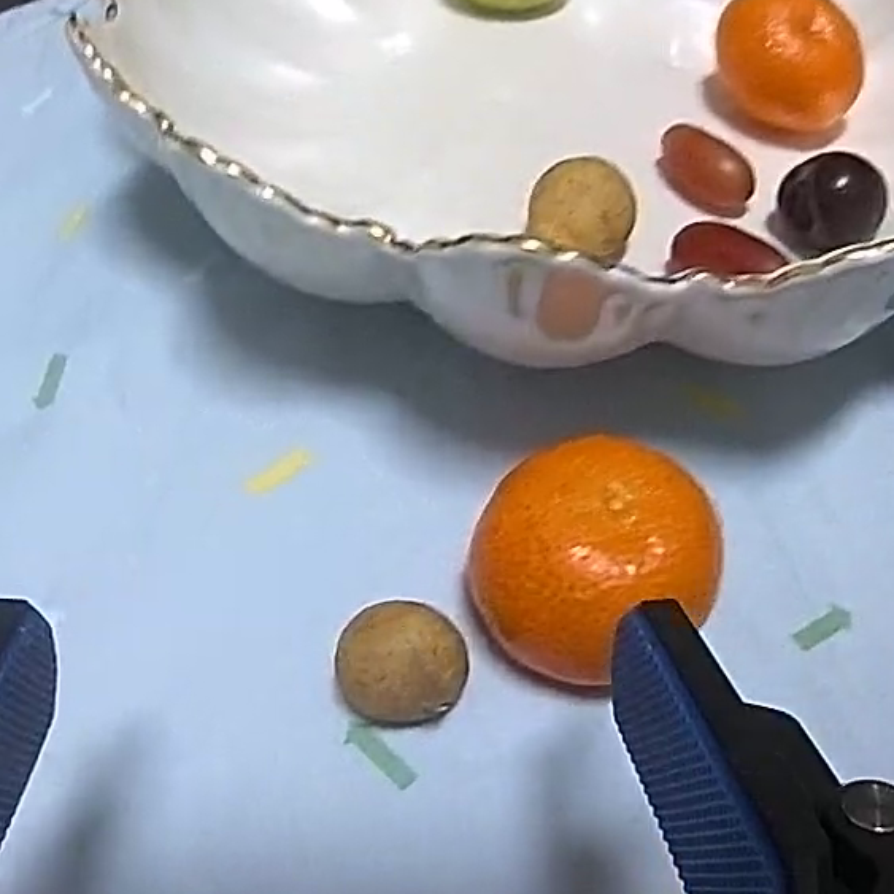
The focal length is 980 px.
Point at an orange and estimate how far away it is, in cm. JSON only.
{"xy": [594, 524], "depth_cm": 15.5}
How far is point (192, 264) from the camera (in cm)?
25.3
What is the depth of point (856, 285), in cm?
14.9
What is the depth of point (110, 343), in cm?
23.5
